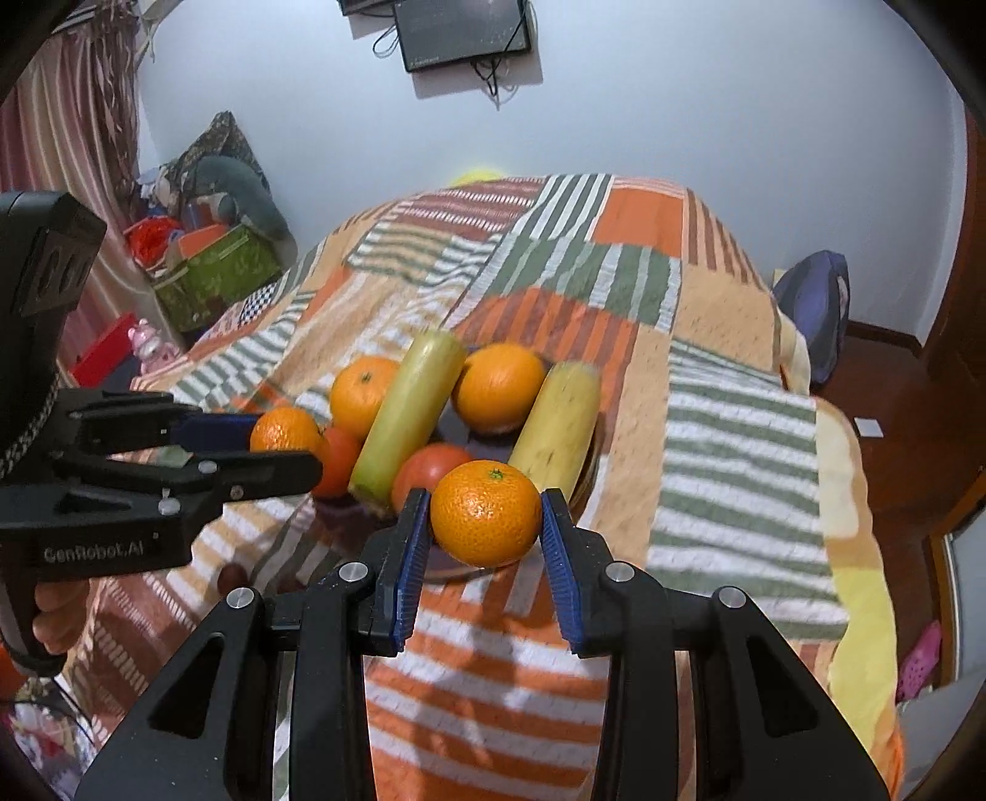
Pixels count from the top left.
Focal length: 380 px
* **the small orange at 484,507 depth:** 0.101m
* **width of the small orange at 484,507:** 0.032m
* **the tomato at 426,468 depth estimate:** 0.188m
